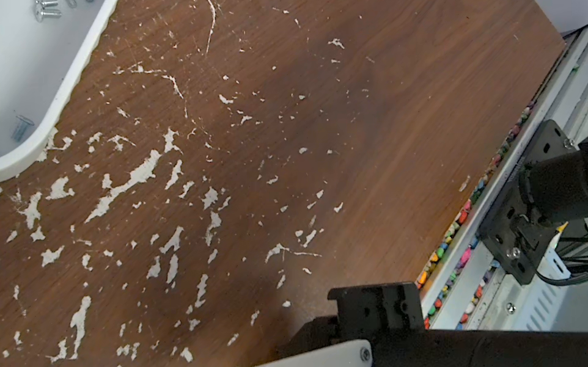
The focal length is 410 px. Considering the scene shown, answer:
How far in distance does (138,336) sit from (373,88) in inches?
11.70

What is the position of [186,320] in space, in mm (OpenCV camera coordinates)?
(-75, 88, 281)

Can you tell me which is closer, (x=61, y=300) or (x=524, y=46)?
(x=61, y=300)

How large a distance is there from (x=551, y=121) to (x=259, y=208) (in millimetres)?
385

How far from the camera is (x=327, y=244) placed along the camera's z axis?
0.350 meters

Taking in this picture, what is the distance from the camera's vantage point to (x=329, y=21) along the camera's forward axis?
1.337ft

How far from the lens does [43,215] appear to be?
0.819ft

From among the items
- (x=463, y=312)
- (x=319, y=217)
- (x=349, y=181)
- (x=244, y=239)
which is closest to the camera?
(x=244, y=239)

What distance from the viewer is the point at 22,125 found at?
24.8 centimetres

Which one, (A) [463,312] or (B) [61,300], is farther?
(A) [463,312]

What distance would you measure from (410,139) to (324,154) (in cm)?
10.5

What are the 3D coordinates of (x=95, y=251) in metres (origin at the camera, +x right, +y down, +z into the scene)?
(-0.132, 0.042, 0.261)

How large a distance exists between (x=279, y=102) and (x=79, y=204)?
0.180 m

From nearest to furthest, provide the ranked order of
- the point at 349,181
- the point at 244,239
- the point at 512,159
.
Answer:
the point at 244,239 < the point at 349,181 < the point at 512,159

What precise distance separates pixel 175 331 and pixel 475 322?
278 mm

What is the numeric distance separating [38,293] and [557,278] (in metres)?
0.488

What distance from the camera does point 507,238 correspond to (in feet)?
1.432

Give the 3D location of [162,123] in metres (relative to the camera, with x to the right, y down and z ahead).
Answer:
(-0.101, -0.043, 0.302)

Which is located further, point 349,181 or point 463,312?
point 463,312

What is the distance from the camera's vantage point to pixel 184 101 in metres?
0.314

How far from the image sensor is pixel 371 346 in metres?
0.207

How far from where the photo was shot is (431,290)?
0.393 m

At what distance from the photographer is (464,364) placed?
0.170 meters
